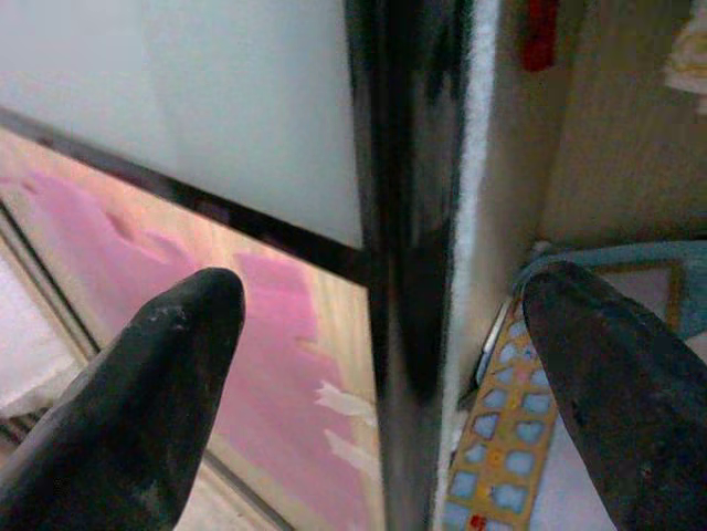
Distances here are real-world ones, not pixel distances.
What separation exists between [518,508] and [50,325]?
2.810 feet

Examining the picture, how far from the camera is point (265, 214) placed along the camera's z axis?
216mm

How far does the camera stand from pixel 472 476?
46.5 centimetres

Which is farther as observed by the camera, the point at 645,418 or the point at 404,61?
the point at 404,61

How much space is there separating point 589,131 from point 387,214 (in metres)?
0.451

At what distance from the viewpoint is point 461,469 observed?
0.479m

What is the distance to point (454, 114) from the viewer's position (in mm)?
128

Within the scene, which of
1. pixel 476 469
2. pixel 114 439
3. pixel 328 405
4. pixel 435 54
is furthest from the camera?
pixel 476 469

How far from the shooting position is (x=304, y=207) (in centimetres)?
19.3

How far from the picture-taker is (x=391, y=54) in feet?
0.390

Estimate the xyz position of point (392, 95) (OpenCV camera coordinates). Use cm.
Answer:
(1.0, -4.7, 12.6)

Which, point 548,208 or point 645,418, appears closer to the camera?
point 645,418

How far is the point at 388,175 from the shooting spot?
142 mm

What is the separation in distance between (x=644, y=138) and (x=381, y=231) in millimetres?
453

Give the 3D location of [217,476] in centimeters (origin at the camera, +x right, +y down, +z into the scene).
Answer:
(-23.2, 34.8, 73.5)

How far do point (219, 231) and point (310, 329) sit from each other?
0.249 feet

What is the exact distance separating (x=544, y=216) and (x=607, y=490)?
57.9cm

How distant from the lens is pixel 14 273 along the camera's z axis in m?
0.772

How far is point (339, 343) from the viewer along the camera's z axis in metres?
0.236

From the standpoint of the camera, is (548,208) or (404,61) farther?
(548,208)

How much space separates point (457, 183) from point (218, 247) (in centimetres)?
16.8

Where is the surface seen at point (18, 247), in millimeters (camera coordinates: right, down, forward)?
(-546, -28, 717)

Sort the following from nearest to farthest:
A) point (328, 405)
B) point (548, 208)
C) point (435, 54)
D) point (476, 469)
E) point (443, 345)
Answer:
point (435, 54) < point (443, 345) < point (328, 405) < point (476, 469) < point (548, 208)
